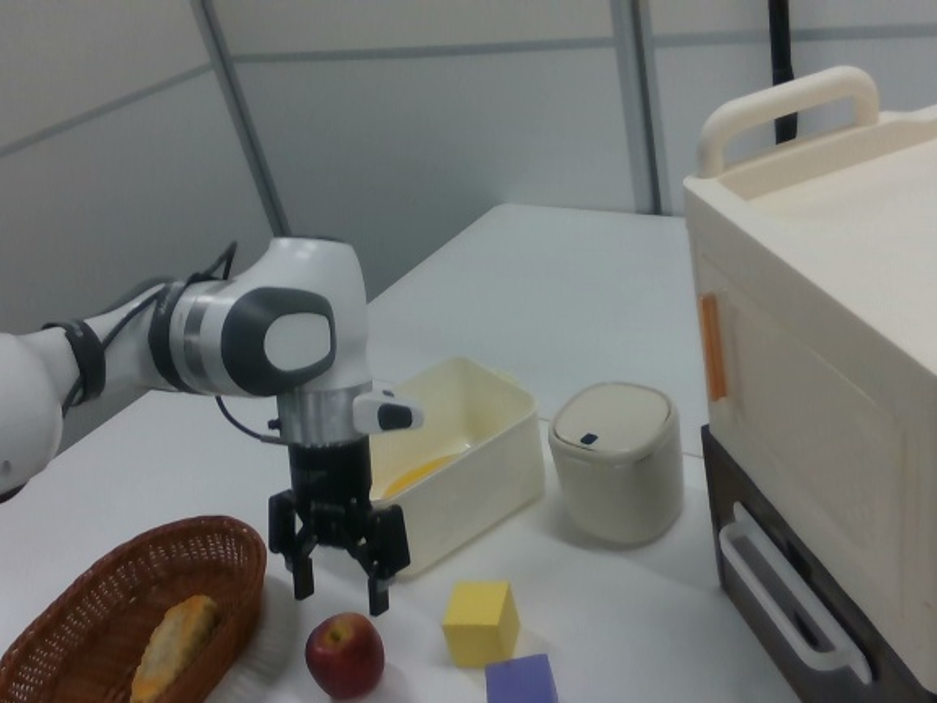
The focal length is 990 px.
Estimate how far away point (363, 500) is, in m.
0.903
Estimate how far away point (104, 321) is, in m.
0.807
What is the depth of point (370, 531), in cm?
92.3
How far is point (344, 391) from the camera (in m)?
0.866
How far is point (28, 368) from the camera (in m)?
0.629
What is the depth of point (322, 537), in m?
0.926
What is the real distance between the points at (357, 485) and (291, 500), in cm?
8.8
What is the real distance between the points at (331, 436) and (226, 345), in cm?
14.2
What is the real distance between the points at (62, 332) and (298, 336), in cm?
18.1
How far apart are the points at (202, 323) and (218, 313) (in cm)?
1.7
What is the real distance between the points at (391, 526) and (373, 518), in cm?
1.8
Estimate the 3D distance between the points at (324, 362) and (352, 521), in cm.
16.1
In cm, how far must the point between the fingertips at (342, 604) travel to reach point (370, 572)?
6.8
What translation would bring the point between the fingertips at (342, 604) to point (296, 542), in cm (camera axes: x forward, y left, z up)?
-0.8, 4.2, 6.0
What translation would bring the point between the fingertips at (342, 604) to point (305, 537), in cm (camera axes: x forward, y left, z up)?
-1.5, 3.3, 6.6
